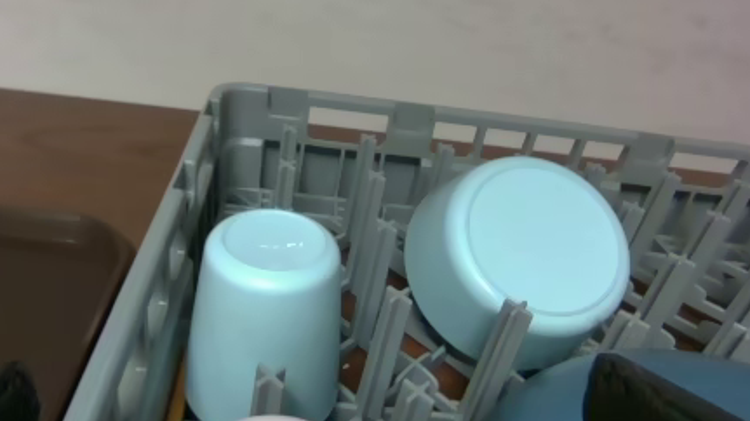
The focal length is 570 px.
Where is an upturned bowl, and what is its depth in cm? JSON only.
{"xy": [521, 256], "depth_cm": 27.9}
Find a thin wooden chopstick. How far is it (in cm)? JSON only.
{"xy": [176, 413], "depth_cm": 25.9}
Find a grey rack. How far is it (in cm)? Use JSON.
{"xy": [138, 326], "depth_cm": 21.0}
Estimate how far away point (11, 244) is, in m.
0.38
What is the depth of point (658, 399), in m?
0.08
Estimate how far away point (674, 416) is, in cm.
7.4
